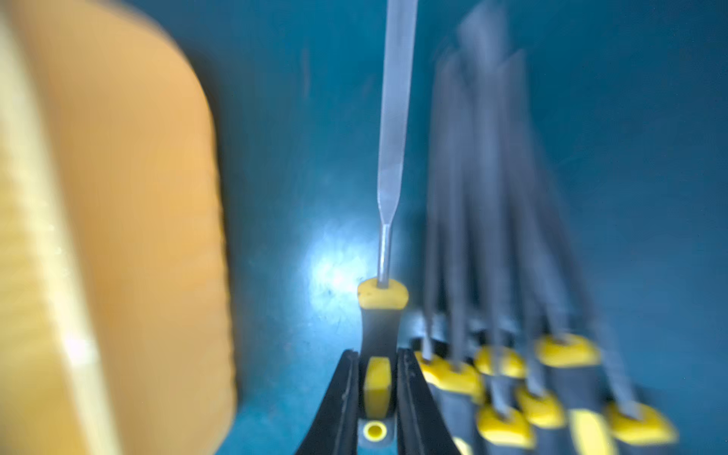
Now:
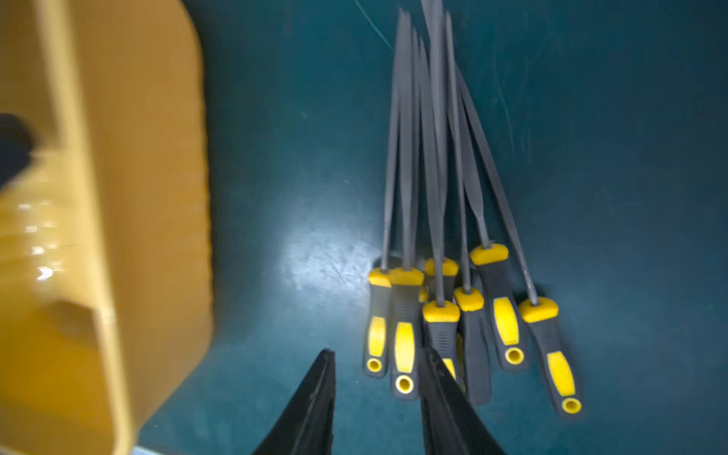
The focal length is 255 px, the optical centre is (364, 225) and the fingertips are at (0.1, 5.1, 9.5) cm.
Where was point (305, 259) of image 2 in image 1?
[332, 334]
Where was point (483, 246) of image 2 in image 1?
[557, 339]
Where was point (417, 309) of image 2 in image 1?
[470, 418]
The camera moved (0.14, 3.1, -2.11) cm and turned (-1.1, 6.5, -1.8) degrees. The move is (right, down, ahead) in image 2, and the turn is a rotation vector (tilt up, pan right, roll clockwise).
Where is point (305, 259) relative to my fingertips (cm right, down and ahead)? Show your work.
In image 1: (332, 334)
Lens distortion: small
Without the rotation = (332, 334) rotated by (1.1, -6.5, 1.8) degrees = (299, 329)
Disparity in y = 329 - 259 = 70 px
Pixels from centre = 329 - 225 = 104 px
Depth = (focal length · move down - pixels from centre · move ahead) / disparity = (255 · 3.1 - 104 · (-2.11)) / 70 = (790.5 - (-219.44)) / 70 = 1009.94 / 70 = 14.4 cm
Right of the camera = (x - centre x) · depth / focal length = (305 - 364) · 14.4 / 255 = -3.3 cm
Down from the camera = (y - centre y) · depth / focal length = (259 - 225) · 14.4 / 255 = 1.9 cm
Offset = (right, down, depth) - fingertips = (-3.3, 1.9, 14.4) - (0.1, 5.1, 9.5) = (-3.4, -3.2, 4.9) cm
Would the fingertips close on that exact spot? no
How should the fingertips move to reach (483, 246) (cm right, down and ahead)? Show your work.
In image 1: (557, 339)
Lens distortion: small
Without the rotation = (557, 339) rotated by (1.1, -6.5, 1.8) degrees = (510, 330)
Disparity in y = 330 - 246 = 84 px
Pixels from centre = 330 - 225 = 105 px
Depth = (focal length · move down - pixels from centre · move ahead) / disparity = (255 · 3.1 - 105 · (-2.11)) / 84 = (790.5 - (-221.55)) / 84 = 1012.05 / 84 = 12.0 cm
Right of the camera = (x - centre x) · depth / focal length = (483 - 364) · 12.0 / 255 = 5.6 cm
Down from the camera = (y - centre y) · depth / focal length = (246 - 225) · 12.0 / 255 = 1.0 cm
Offset = (right, down, depth) - fingertips = (5.6, 1.0, 12.0) - (0.1, 5.1, 9.5) = (5.5, -4.1, 2.5) cm
Would the fingertips close on that exact spot? no
